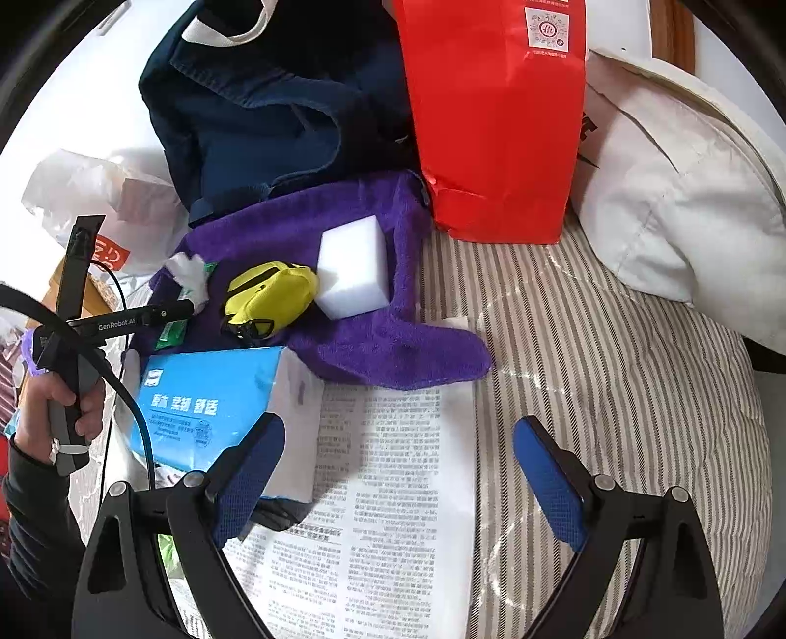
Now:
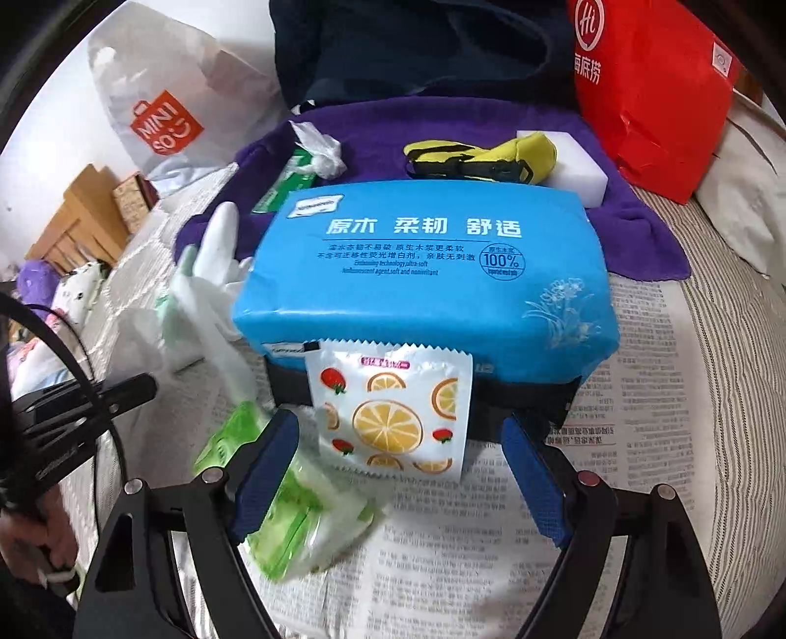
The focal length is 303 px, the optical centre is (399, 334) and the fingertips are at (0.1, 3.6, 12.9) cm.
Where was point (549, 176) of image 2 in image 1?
[316, 299]
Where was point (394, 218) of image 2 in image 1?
[173, 397]
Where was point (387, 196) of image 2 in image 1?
[180, 370]
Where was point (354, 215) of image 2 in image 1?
[162, 391]
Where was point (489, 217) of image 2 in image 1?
[206, 398]
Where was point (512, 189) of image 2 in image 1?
[239, 358]
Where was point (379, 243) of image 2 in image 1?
[166, 416]
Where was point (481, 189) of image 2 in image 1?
[221, 363]
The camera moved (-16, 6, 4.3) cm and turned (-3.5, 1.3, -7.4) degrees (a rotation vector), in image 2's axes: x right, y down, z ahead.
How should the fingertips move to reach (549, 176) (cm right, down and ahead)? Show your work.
Match in image 1: (316, 299)
Lens distortion: too large to triangulate
Estimated depth ≈ 16.4 cm
Right of the camera ≈ 10.1 cm
Down from the camera ≈ -10.6 cm
Offset = (right, down, depth) − fingertips = (10.1, -10.6, 16.4) − (0.1, 3.6, 12.9) = (10.0, -14.2, 3.5) cm
Would the fingertips close on that exact spot? no
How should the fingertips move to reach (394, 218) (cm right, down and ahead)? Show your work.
Match in image 1: (173, 397)
Lens distortion: too large to triangulate
Estimated depth ≈ 11.7 cm
Right of the camera ≈ -0.2 cm
Down from the camera ≈ -4.7 cm
Offset = (right, down, depth) − fingertips = (-0.2, -4.7, 11.7) − (0.1, 3.6, 12.9) = (-0.3, -8.3, -1.2) cm
Would the fingertips close on that exact spot? no
